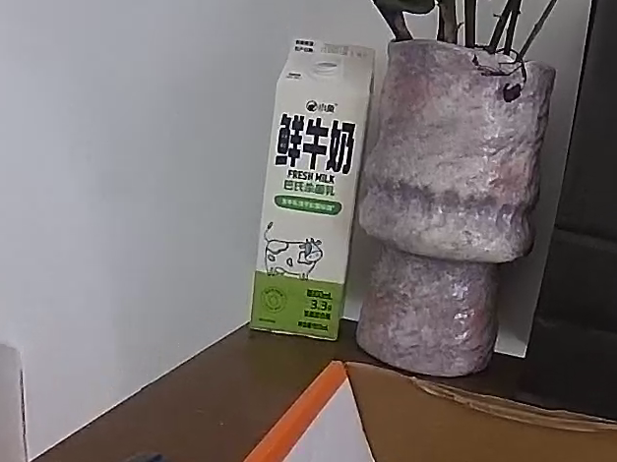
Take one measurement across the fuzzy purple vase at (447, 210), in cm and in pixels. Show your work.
True size ~ 12.3 cm
Edges: (362, 199), (531, 221)
Size in the image = sqrt((531 - 362)**2 + (221 - 199)**2) = 170 px
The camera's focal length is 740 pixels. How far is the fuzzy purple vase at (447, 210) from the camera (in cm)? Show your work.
Depth = focal length * true size / size in the image = 740 * 12.3 / 170 = 53.5 cm
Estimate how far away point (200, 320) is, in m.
0.716
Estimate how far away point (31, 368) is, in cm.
79.4
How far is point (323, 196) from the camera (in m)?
0.552
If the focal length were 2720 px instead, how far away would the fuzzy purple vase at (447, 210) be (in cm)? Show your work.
Depth = focal length * true size / size in the image = 2720 * 12.3 / 170 = 196.8 cm
